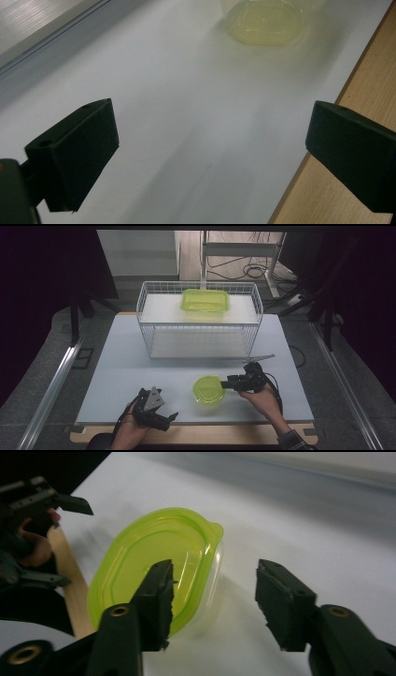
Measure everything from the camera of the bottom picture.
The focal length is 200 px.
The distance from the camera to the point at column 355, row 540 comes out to 15 centimetres.
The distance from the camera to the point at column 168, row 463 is 32 centimetres.
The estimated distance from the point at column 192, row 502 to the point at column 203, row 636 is 16 centimetres.
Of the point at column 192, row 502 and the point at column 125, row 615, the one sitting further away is the point at column 192, row 502.
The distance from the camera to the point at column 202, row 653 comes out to 16 centimetres.
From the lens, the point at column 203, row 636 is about 17 centimetres away.
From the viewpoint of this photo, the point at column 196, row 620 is 18 centimetres away.
